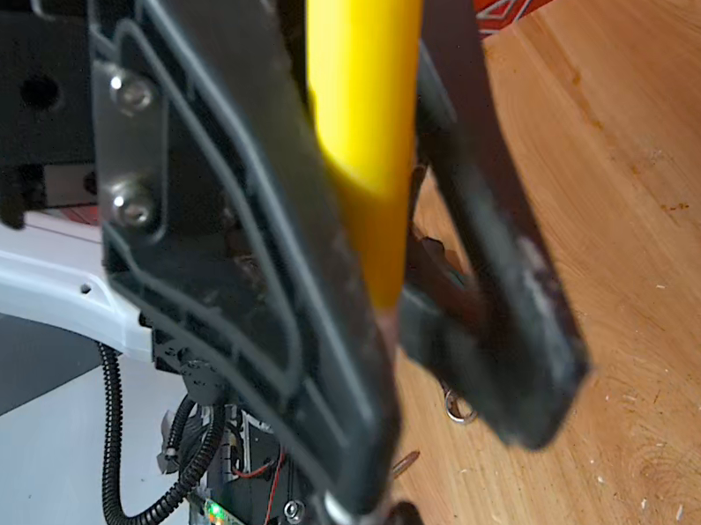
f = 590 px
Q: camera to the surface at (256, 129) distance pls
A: about 7.7 centimeters
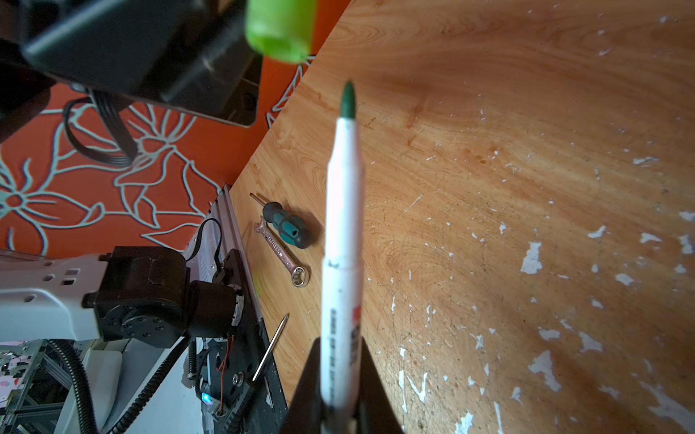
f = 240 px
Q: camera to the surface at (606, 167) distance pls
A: about 14.4 centimeters
